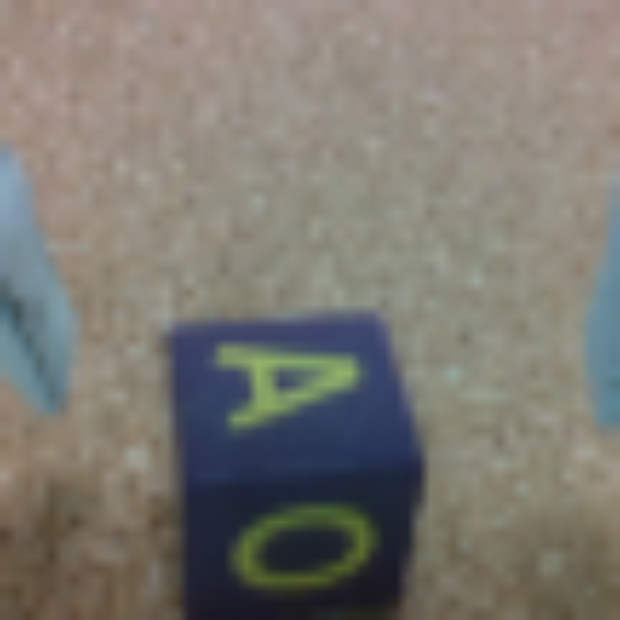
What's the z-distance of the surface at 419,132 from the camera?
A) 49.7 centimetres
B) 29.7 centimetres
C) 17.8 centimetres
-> B
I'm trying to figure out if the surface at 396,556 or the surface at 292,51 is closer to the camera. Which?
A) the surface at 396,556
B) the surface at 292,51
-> A
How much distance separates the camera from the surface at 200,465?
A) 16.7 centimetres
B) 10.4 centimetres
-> A
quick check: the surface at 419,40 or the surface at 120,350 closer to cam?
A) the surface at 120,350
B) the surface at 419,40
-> A
